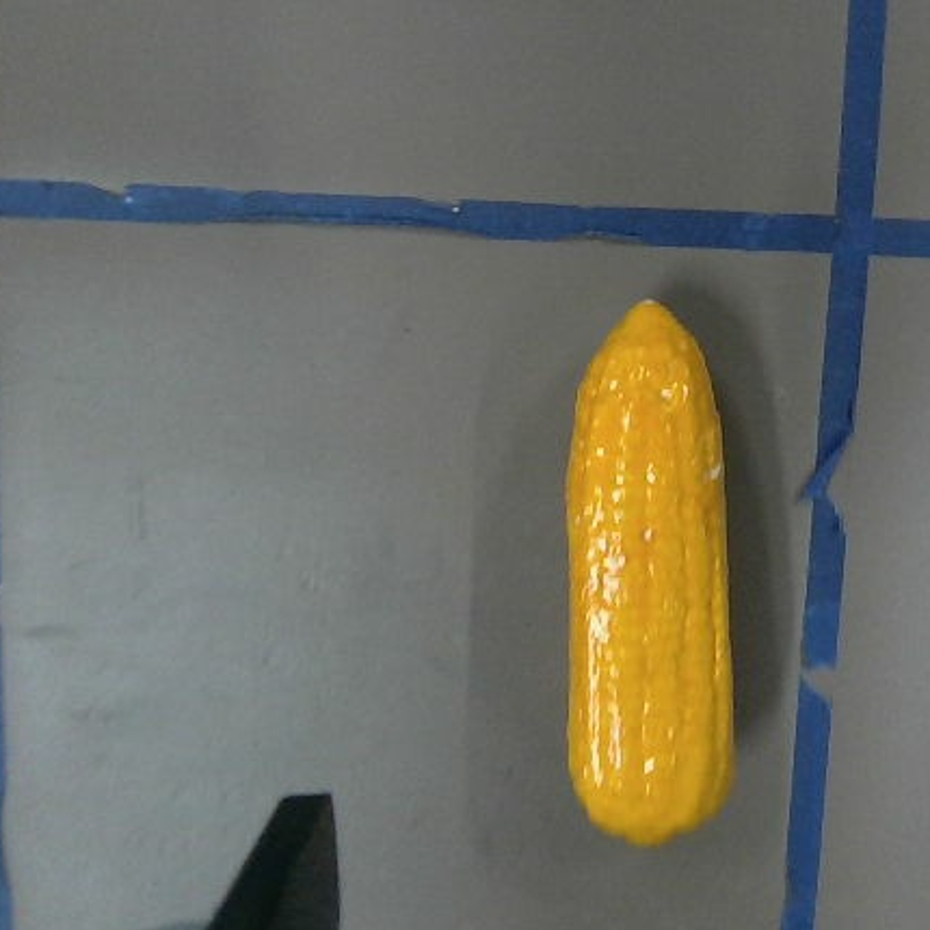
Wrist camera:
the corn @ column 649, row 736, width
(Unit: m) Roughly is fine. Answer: Something like 0.04 m.
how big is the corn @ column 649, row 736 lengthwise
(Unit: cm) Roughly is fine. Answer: Somewhere around 13 cm.
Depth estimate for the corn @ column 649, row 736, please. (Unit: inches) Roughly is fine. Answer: That's 9 in.
